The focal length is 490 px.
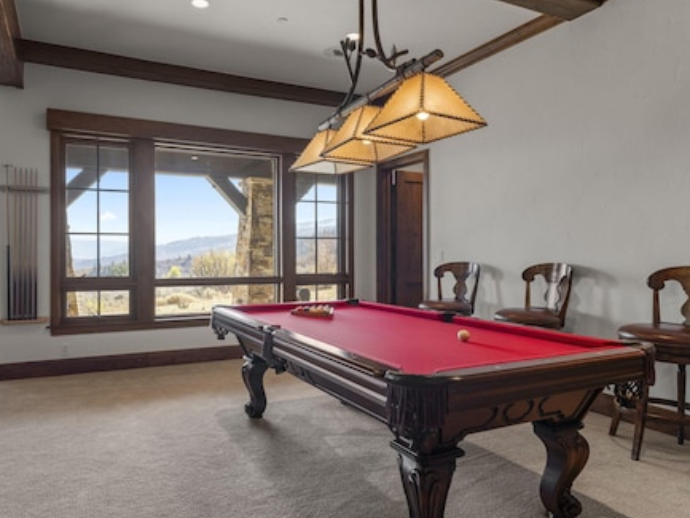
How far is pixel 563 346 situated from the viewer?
85.1 inches

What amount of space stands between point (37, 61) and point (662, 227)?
200 inches

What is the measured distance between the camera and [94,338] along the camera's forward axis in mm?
4419

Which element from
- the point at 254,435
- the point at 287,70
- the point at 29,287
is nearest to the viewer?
the point at 254,435

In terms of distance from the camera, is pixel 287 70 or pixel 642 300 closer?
pixel 642 300

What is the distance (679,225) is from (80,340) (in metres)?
4.78

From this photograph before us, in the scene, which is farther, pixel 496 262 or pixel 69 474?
pixel 496 262

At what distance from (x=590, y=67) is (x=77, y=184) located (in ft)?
14.7

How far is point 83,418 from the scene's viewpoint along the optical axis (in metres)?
3.12

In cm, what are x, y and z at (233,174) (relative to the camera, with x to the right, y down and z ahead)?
(-130, -97, 549)

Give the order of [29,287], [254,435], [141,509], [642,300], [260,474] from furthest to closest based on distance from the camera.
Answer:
[29,287] → [642,300] → [254,435] → [260,474] → [141,509]

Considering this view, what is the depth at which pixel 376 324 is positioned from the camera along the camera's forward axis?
283 cm

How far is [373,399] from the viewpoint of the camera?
1.64 m

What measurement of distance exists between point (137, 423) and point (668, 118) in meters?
3.94

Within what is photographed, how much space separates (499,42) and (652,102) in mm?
1507

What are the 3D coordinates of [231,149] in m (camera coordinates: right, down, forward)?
(-1.25, -1.20, 5.24)

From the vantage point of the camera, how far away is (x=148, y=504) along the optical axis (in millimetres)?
2055

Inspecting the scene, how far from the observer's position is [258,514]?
6.64 ft

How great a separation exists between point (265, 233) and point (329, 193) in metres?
0.94

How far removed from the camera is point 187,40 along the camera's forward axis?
4210 mm

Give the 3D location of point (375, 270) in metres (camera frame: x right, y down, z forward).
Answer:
(0.35, 0.14, 6.13)

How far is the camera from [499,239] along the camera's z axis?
14.8ft

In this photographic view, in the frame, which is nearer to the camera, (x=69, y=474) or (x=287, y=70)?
(x=69, y=474)
